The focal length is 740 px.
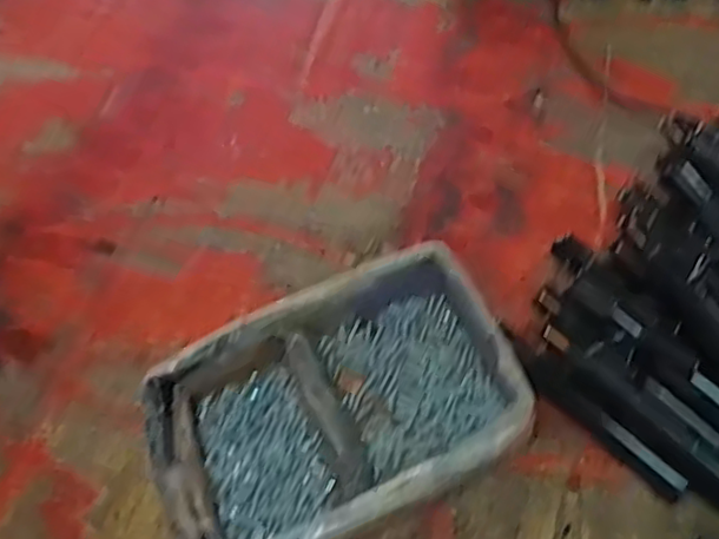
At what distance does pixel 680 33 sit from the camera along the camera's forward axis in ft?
2.640

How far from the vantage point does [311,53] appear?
862 mm

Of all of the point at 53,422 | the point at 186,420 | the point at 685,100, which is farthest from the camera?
the point at 685,100

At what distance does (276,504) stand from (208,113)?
422 mm

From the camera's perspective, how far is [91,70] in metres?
0.885

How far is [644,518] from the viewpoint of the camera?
1.803 feet

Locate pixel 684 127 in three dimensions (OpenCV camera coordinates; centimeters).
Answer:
(31.3, -13.5, 65.8)

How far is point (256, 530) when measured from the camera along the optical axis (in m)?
0.563

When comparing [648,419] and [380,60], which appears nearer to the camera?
[648,419]

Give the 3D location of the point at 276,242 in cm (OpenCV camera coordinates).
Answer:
(-7.2, -2.9, 72.3)

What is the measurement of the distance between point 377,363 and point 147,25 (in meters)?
0.531

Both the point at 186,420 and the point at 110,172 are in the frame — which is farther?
the point at 110,172

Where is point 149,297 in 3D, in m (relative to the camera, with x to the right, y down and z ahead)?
(-0.175, 0.020, 0.704)

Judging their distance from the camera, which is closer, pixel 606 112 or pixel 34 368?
pixel 34 368

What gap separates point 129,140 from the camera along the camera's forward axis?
81.4 centimetres

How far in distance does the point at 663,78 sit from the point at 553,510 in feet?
1.600

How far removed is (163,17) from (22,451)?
51.3 cm

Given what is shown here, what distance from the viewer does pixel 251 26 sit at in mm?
895

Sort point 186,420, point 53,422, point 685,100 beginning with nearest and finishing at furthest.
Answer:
point 186,420 → point 53,422 → point 685,100

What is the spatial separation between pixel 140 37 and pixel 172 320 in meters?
0.392

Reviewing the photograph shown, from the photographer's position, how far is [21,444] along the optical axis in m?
0.653

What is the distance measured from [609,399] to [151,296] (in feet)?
1.326

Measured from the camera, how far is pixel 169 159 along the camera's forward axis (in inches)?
30.94
